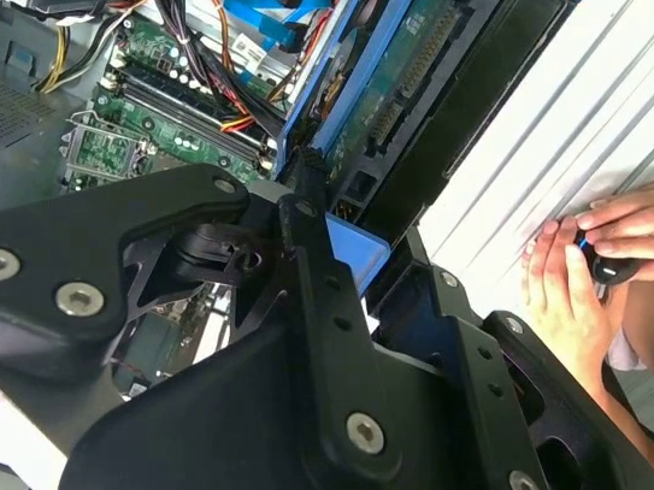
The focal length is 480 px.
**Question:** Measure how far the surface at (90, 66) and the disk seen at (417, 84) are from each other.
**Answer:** ~38 cm

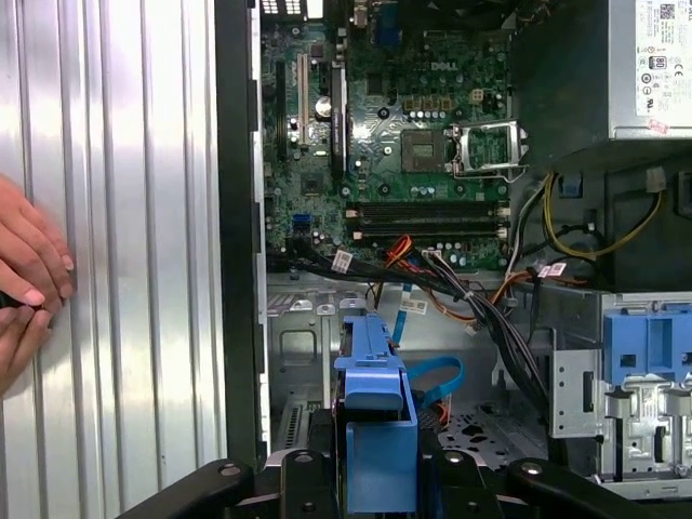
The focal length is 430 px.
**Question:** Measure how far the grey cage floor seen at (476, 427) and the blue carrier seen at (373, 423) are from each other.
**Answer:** ~33 cm

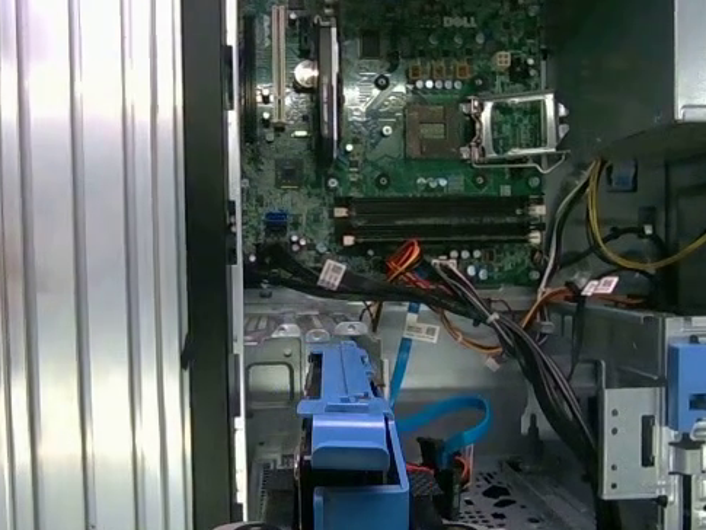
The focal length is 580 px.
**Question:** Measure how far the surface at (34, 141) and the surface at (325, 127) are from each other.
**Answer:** ~24 cm

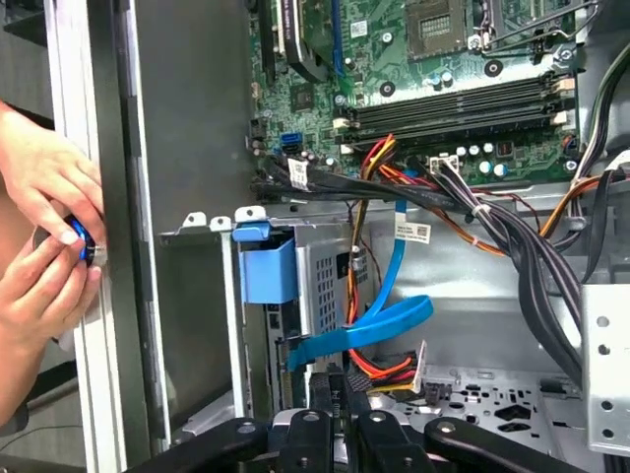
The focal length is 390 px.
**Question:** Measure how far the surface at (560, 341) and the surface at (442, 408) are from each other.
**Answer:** ~12 cm

